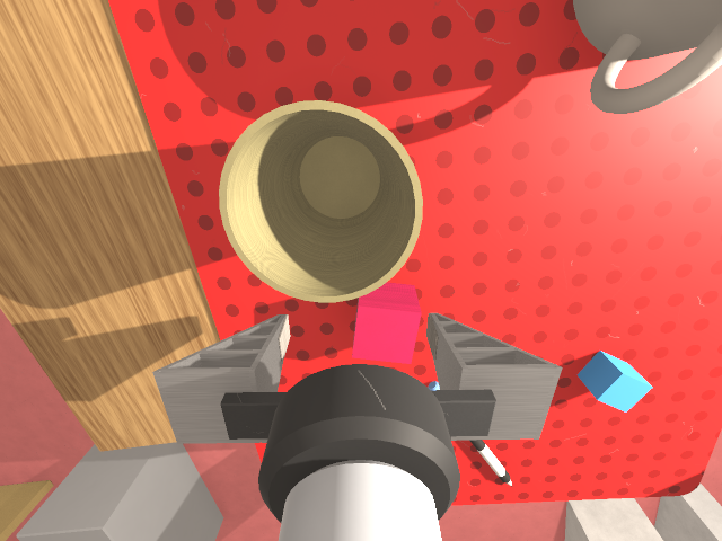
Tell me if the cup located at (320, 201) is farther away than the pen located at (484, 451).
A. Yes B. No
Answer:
B
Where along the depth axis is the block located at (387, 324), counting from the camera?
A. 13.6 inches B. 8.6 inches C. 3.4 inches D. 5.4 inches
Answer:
B
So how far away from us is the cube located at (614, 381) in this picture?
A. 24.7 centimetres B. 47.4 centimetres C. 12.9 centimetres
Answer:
A
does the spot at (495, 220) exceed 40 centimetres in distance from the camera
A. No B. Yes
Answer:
A
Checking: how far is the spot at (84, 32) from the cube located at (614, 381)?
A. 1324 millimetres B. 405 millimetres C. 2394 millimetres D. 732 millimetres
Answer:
B
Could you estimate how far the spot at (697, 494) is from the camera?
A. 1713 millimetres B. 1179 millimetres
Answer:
B
